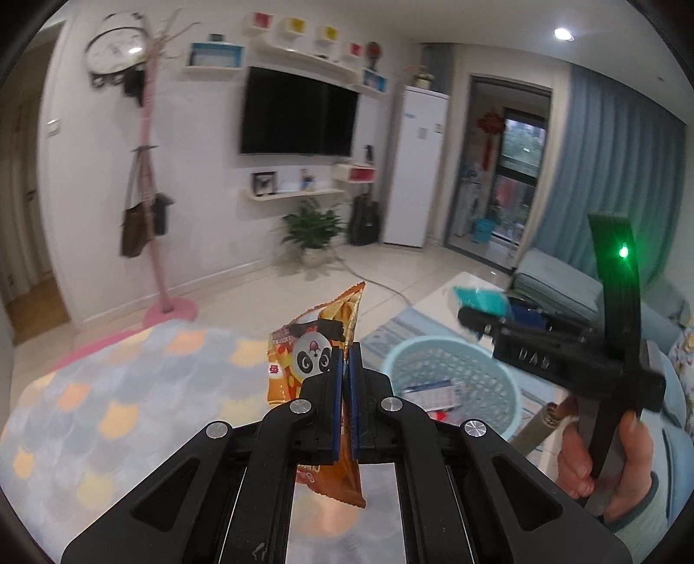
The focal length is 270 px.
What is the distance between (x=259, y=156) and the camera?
1.621 m

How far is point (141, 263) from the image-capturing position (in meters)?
1.290

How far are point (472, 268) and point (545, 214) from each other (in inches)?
39.87

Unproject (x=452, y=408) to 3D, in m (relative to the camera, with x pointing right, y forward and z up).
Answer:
(0.226, 0.502, -0.260)

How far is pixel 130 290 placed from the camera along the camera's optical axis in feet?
4.208

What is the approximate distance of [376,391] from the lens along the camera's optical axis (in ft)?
0.296

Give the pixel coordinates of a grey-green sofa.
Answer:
(560, 282)

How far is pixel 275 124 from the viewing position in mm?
1524

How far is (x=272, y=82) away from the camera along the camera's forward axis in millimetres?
1326

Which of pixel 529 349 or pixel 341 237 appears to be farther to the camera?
pixel 341 237

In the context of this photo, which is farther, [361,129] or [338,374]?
[361,129]

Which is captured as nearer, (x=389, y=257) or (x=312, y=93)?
(x=312, y=93)

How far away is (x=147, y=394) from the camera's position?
22.0cm

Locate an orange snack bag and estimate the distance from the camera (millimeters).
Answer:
(319,334), 137 millimeters

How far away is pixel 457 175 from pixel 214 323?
2800 mm

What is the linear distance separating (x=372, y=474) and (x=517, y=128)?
14.980 ft

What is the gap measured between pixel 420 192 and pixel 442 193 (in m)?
0.418

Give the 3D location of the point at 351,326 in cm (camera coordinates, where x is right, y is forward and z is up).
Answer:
(0.2, 13.4, -2.0)

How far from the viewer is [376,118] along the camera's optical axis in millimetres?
2255

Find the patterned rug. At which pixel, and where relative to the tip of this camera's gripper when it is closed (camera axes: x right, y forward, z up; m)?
(414,327), offset (0.247, 0.829, -0.113)

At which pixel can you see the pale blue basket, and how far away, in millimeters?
(401, 349), 474 millimeters
